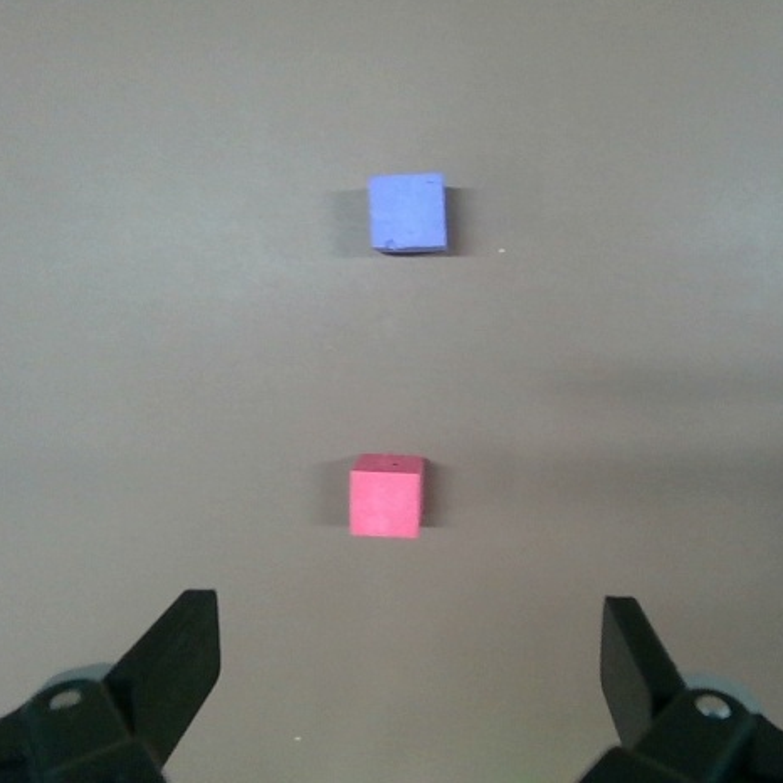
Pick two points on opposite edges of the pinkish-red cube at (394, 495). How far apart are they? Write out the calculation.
Real size ≈ 6.2 cm
Opposite edges: (350, 495), (420, 495)
Size in pixels = 420 - 350 = 70 px
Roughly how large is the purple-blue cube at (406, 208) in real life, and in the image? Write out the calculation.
Real size ≈ 6.2 cm
Opposite edges: (405, 176), (409, 253)
Size in pixels = √((409 - 405)² + (253 - 176)²) = 77 px
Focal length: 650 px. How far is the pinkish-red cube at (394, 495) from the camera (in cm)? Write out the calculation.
Depth = focal length × real size / size in pixels = 650 × 6.2 / 70 = 57.6 cm
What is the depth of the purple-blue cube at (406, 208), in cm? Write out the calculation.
Depth = focal length × real size / size in pixels = 650 × 6.2 / 77 = 52.3 cm
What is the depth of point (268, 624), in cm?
64.8
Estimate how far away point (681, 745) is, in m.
0.095
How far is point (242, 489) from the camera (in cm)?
62.9
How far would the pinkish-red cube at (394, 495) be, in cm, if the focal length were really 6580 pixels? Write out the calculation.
Depth = focal length × real size / size in pixels = 6580 × 6.2 / 70 = 582.8 cm
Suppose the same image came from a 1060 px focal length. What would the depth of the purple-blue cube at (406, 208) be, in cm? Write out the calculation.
Depth = focal length × real size / size in pixels = 1060 × 6.2 / 77 = 85.4 cm
